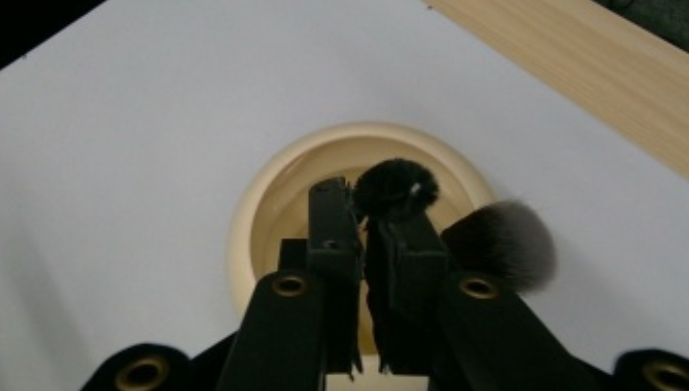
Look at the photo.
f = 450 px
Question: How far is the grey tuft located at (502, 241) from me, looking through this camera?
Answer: That's 5.0 in.

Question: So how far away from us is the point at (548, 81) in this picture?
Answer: Approximately 12.3 in.

